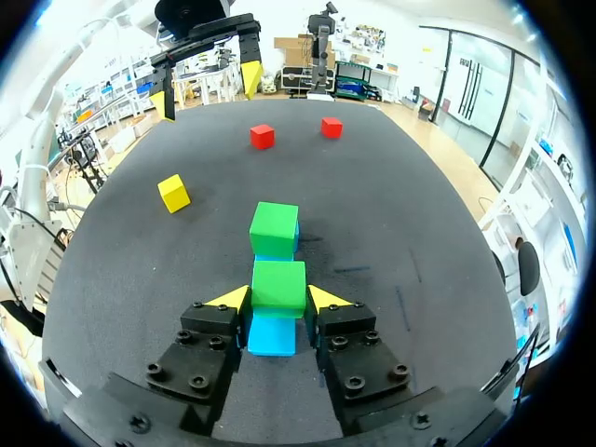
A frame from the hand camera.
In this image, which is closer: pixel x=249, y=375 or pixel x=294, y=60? Pixel x=249, y=375, it seems.
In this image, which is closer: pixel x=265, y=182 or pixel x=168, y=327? Pixel x=168, y=327, it seems.
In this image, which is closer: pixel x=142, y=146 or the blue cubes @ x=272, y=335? The blue cubes @ x=272, y=335, it seems.
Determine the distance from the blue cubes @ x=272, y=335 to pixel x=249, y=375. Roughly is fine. The distance is about 5 centimeters.
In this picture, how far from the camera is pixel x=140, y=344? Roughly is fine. The depth is 11 centimeters.
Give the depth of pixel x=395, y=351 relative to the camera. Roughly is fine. Around 12 centimeters.
